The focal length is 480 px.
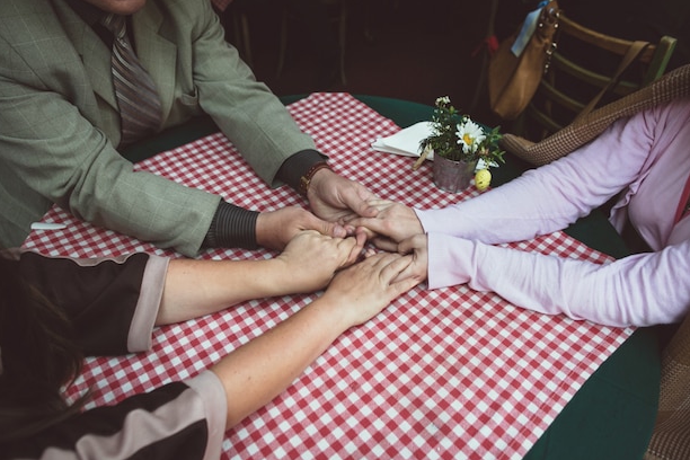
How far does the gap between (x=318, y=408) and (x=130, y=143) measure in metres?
1.03

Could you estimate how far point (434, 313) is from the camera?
3.35 ft

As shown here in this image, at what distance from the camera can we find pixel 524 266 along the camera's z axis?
1.06 metres

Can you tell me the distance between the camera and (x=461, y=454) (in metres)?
0.80

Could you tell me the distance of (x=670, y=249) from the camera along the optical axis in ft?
3.35

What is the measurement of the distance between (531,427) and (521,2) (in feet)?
7.72

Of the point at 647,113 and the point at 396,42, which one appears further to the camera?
the point at 396,42

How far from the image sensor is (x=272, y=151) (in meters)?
1.35

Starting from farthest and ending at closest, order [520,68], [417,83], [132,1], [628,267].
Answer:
[417,83], [520,68], [132,1], [628,267]

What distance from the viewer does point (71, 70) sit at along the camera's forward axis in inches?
46.4

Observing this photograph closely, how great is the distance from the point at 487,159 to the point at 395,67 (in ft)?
9.00

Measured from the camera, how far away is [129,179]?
3.94 feet

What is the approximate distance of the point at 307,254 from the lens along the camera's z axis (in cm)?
111

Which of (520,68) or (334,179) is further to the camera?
(520,68)

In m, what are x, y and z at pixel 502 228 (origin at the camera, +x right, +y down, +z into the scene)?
(0.39, 0.00, 1.20)

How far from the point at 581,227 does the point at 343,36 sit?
284 cm

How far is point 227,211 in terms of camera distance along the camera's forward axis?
1.19 meters

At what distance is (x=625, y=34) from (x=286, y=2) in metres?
2.26

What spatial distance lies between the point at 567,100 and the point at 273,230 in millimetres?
1392

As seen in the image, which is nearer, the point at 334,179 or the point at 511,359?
the point at 511,359

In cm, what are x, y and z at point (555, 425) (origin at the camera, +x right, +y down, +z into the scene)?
(37, 34, 84)

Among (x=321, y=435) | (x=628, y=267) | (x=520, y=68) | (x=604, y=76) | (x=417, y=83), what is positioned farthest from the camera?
(x=417, y=83)

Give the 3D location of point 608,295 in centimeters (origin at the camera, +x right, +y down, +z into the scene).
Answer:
(55, 14, 100)
